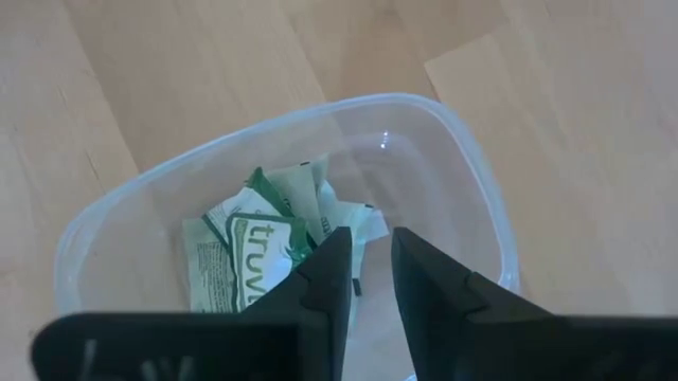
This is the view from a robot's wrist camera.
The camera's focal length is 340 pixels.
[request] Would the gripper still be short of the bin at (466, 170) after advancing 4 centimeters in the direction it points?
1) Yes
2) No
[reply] 1
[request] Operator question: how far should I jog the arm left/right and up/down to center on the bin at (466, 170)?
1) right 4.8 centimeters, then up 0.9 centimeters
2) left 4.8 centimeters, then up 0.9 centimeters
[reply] 1
